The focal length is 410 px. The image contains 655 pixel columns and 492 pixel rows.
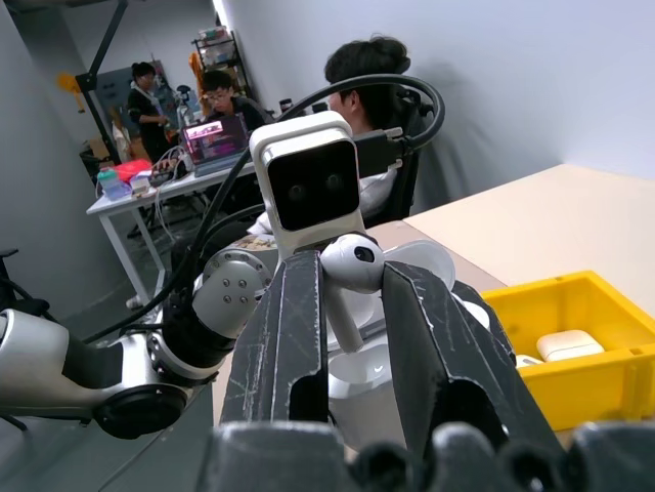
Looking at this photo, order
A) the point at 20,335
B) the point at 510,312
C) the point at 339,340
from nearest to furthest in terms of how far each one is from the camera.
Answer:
1. the point at 339,340
2. the point at 20,335
3. the point at 510,312

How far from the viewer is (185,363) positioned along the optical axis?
29.8 centimetres

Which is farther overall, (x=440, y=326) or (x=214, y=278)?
(x=214, y=278)

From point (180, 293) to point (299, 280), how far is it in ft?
0.743

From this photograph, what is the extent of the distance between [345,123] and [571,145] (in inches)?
32.62

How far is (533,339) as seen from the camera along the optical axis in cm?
38.3

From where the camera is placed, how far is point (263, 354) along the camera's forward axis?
0.205 feet

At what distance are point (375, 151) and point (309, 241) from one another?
5.3 cm

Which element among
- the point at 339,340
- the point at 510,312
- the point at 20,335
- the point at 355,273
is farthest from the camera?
the point at 510,312

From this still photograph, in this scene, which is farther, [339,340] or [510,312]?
[510,312]

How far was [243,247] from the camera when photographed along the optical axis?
0.276 metres

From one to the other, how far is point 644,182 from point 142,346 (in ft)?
2.780

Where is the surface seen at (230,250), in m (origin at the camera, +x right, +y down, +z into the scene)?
(-0.061, 0.003, 0.271)

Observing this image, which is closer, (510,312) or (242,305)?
(242,305)

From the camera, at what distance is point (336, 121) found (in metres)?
0.175

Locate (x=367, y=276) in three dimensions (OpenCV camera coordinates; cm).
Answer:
(1.1, 0.7, 9.4)

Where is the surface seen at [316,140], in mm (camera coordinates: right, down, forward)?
(-2, -44, 171)

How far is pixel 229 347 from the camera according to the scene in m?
0.305

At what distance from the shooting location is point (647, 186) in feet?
2.320

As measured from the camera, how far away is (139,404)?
292 mm

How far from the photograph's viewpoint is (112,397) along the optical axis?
11.39 inches

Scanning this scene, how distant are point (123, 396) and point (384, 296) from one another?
0.876 ft

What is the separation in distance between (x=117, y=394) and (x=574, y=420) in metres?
0.339
